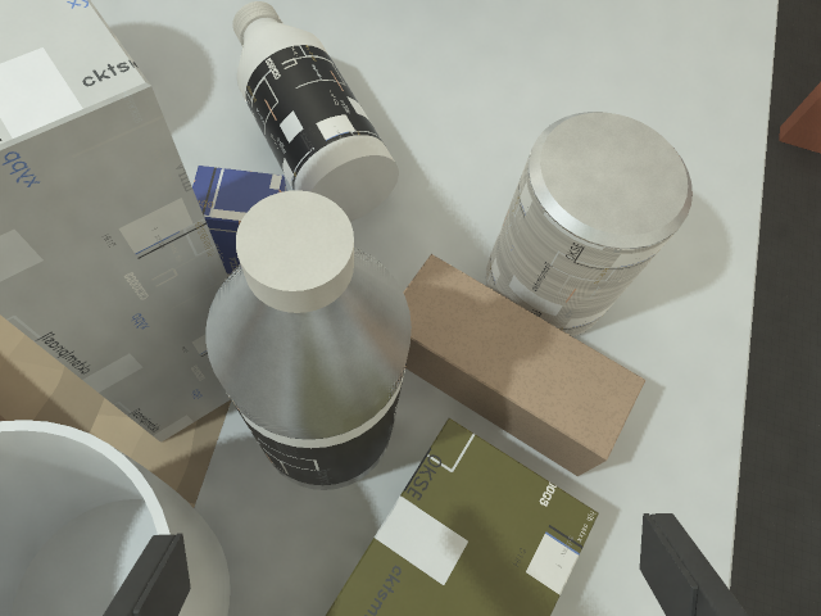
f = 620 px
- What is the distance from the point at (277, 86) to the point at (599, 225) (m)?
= 0.199
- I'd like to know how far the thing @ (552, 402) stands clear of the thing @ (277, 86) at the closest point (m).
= 0.060
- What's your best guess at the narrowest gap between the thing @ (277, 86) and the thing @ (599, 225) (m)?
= 0.067
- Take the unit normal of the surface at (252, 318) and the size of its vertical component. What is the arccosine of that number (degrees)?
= 60
